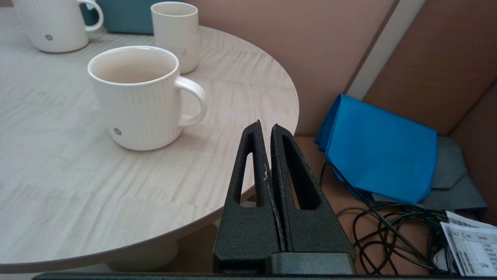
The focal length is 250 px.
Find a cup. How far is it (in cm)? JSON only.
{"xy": [136, 96], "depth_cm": 24.0}
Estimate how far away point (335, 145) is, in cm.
62.0
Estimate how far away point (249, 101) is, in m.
0.396
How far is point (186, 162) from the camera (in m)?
0.297
